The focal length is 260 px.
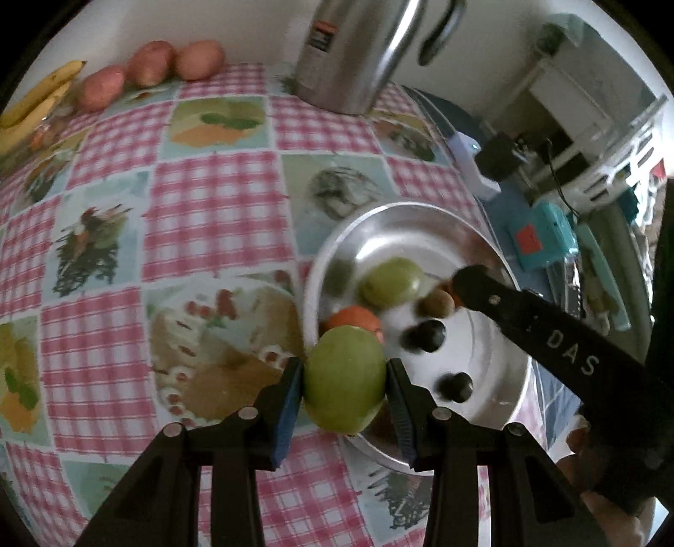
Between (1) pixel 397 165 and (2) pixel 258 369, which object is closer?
(2) pixel 258 369

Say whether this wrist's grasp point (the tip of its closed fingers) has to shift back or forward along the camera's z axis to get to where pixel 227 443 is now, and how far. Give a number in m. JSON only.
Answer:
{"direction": "back", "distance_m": 0.070}

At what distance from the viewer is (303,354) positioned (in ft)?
0.590

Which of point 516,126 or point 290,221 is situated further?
point 516,126

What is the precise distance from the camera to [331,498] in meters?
0.149

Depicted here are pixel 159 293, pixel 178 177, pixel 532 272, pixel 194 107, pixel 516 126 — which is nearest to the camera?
pixel 159 293

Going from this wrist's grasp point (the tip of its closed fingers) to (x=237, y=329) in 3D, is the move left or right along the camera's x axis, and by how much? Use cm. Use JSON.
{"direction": "left", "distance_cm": 7.2}

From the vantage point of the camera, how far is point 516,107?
1.277 feet

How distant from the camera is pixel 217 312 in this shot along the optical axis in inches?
6.62

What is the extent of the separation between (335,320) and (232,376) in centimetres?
8.1

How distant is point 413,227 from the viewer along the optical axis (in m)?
0.232

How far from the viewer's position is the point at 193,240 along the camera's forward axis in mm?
175

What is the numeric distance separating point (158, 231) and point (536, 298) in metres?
0.242

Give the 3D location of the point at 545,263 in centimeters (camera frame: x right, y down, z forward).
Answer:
(28.8, -4.7, 28.0)

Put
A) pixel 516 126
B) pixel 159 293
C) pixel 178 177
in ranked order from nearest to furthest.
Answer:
pixel 159 293
pixel 178 177
pixel 516 126

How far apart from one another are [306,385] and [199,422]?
100 millimetres

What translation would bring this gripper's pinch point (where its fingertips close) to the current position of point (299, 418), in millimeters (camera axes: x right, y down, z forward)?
(-29, 51, 35)

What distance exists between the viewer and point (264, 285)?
18.6 centimetres

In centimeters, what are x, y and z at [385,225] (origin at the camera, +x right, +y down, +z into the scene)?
(3.8, -6.1, 21.6)

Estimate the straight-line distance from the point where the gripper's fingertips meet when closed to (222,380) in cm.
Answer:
8.7

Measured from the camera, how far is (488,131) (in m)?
0.460

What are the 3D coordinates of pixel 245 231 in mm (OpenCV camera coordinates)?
(-76, -52, 192)

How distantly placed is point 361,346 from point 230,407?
0.107m

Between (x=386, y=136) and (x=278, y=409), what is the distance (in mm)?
334

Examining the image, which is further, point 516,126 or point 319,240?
point 516,126

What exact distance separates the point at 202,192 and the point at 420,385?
0.249 metres

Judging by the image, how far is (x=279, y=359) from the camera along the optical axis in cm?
17.4
